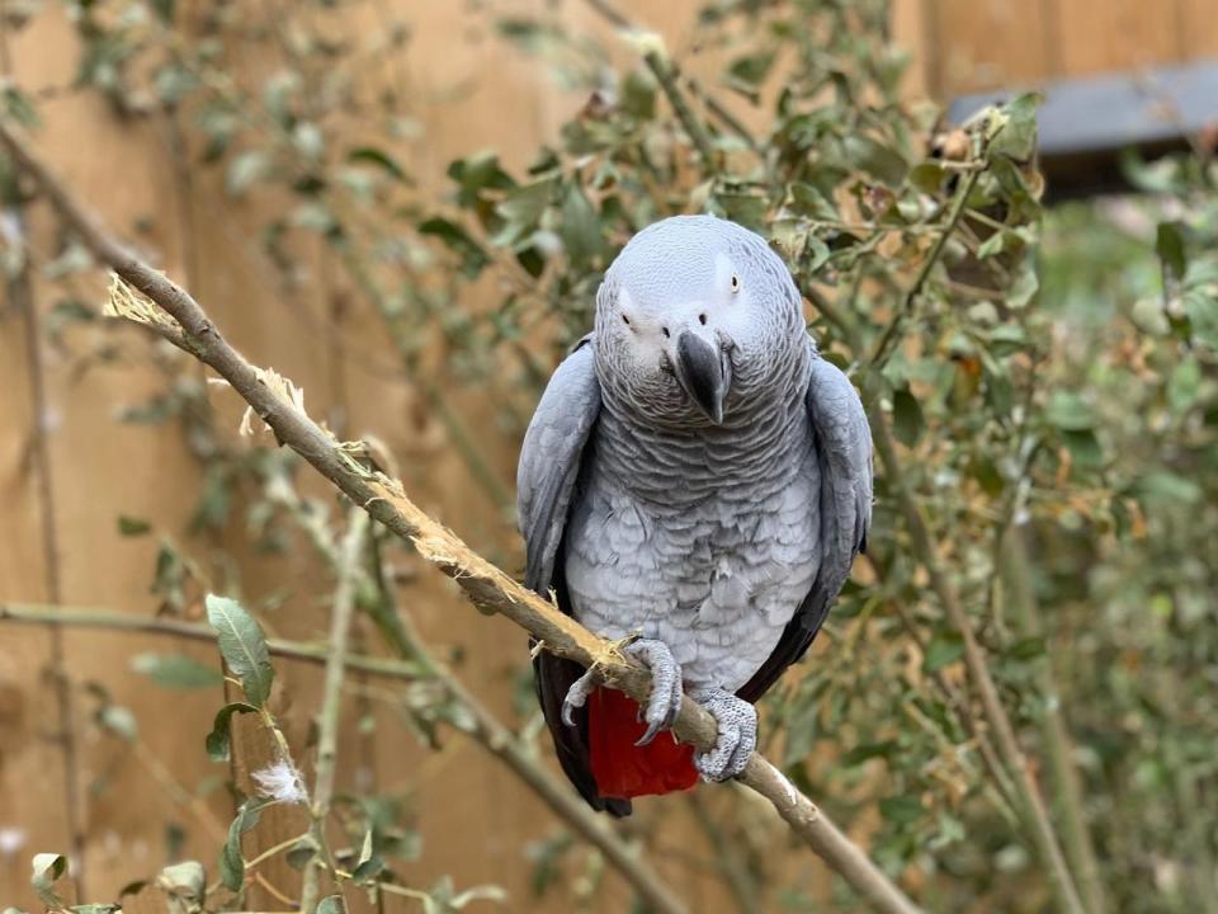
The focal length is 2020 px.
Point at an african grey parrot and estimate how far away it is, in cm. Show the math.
Position in the image: (689, 500)
Edge pixels: (628, 810), (725, 221)
Span in pixels = √((725 − 628)² + (810 − 221)²) = 597 px
Physical span ≈ 25.0 cm
Distance from the camera = focal length × physical span / span in pixels = 2020 × 25.0 / 597 = 84.6 cm
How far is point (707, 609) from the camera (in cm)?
86.3
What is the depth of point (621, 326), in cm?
75.4
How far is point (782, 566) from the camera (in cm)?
86.4
